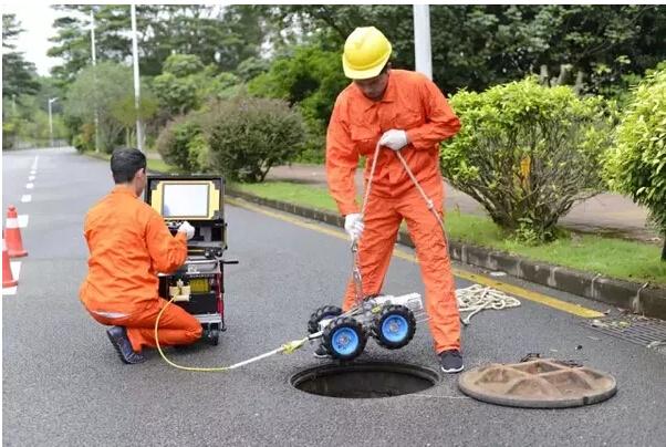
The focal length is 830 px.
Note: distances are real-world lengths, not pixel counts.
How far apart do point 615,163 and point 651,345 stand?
1268 millimetres

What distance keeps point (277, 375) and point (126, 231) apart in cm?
122

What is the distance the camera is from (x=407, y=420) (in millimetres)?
3748

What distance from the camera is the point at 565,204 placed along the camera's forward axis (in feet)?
24.3

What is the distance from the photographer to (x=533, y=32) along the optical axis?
18641mm

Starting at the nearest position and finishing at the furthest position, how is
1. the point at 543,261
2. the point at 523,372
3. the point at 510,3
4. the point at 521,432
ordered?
the point at 521,432 → the point at 523,372 → the point at 543,261 → the point at 510,3

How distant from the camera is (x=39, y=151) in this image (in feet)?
248

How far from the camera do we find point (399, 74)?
460cm

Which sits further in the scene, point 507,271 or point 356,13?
point 356,13

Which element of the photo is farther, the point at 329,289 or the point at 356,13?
the point at 356,13

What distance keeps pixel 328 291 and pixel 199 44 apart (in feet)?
170

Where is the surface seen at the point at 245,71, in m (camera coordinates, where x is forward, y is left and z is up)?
(36.84, 3.89, 6.74)

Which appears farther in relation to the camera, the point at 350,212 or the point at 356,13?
the point at 356,13

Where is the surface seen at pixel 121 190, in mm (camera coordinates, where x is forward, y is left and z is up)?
(4922, 1253, 193)

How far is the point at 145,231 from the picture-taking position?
15.9 ft

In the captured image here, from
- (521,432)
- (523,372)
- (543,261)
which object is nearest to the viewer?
(521,432)

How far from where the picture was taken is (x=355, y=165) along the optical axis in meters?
4.78

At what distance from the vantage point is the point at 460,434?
358 cm

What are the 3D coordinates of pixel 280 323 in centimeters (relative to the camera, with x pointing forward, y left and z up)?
(575, 36, -69)

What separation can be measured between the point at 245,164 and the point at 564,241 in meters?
10.3

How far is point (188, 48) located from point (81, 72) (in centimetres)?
923

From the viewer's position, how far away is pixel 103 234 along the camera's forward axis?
4.87 m

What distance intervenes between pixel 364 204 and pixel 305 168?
1846 centimetres
